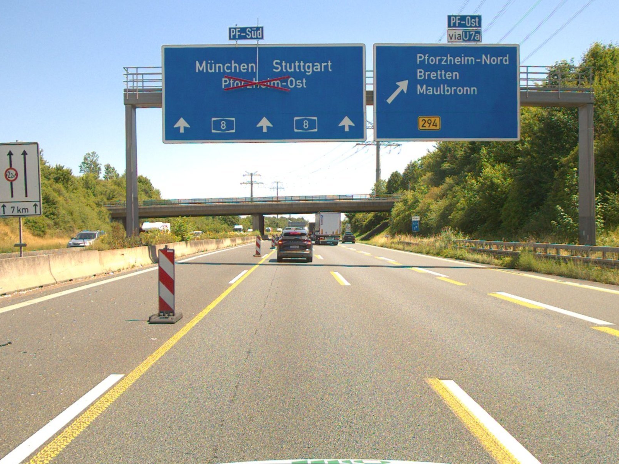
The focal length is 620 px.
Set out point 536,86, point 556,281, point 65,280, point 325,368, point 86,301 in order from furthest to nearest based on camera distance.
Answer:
point 536,86
point 556,281
point 65,280
point 86,301
point 325,368

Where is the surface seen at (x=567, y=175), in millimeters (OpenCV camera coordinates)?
(15617, -3276, 37837)

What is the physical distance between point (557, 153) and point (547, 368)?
120 ft

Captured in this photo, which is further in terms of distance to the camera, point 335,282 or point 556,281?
point 556,281

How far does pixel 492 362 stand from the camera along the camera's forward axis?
24.8ft

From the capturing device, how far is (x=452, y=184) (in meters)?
71.4

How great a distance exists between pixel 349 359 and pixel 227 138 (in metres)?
22.0

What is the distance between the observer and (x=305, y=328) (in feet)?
32.9

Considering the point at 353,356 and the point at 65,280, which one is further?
the point at 65,280

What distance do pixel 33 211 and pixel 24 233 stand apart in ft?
192

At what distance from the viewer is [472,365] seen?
726 centimetres

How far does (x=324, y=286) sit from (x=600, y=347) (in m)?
9.77

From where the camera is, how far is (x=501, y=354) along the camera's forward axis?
8.05m

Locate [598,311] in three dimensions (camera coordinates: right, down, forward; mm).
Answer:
(5837, 1537, 12640)

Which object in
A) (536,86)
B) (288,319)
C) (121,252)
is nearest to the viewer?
(288,319)

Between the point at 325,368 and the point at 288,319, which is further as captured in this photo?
the point at 288,319

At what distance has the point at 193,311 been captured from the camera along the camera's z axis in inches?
471

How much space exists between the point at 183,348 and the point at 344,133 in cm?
2141

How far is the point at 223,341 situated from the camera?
870 cm

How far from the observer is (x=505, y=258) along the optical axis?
31468mm

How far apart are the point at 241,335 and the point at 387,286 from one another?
9.47m

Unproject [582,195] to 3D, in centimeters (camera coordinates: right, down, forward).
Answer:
(1306, -164, 2993)

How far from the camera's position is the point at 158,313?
36.2ft
